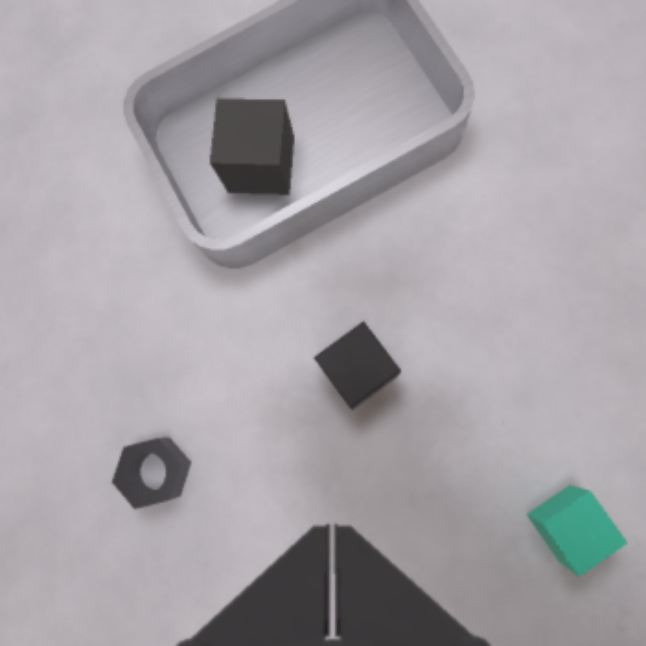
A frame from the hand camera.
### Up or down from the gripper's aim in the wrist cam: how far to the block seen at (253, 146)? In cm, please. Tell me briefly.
9.3cm up in the tool frame.

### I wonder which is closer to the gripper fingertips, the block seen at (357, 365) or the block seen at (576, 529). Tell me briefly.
Go with the block seen at (357, 365).

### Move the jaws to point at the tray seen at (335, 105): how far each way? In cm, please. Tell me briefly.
Shift it 0.4cm to the right and 12.3cm up.

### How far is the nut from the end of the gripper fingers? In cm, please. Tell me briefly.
Estimated at 25.7cm.

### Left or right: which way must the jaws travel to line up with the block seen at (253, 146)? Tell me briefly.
Left!

